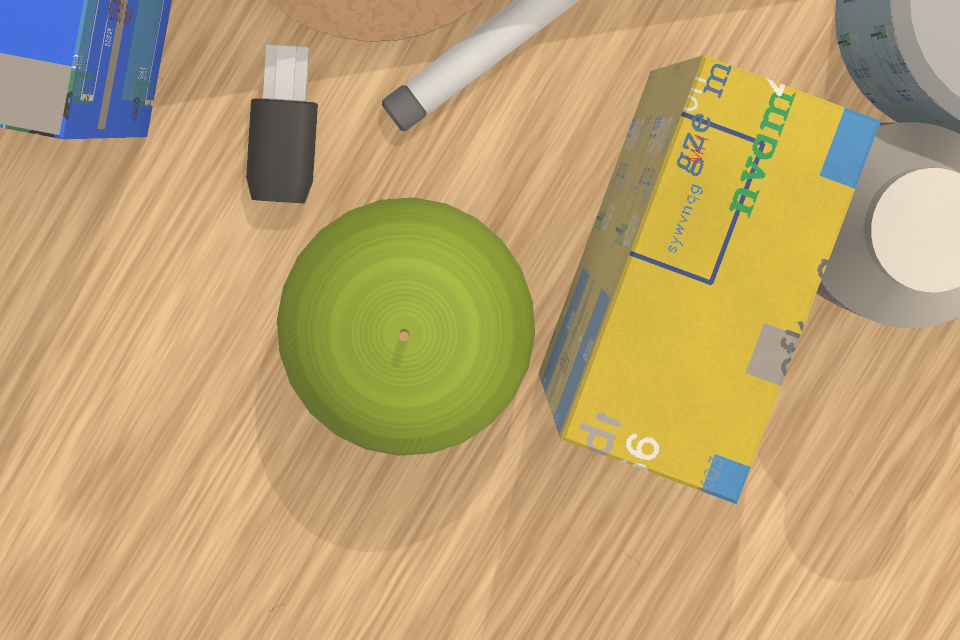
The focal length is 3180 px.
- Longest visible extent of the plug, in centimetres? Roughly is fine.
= 4
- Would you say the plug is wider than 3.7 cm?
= Nope.
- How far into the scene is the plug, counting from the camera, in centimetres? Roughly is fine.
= 87
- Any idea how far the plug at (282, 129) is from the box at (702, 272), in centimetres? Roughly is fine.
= 21
